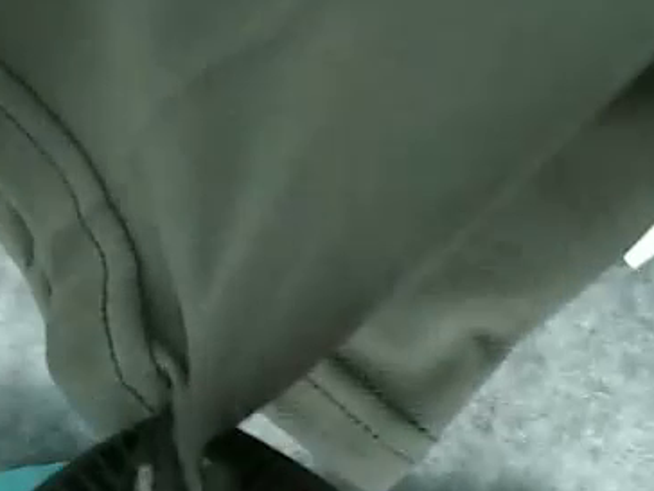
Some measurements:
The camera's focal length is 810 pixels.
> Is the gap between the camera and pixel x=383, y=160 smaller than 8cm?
no
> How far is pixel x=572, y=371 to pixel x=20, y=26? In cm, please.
13.3
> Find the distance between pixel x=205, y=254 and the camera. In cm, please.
15.1
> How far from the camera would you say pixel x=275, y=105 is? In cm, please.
15.0
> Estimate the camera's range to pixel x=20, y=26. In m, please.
0.143
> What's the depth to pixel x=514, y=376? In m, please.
0.183
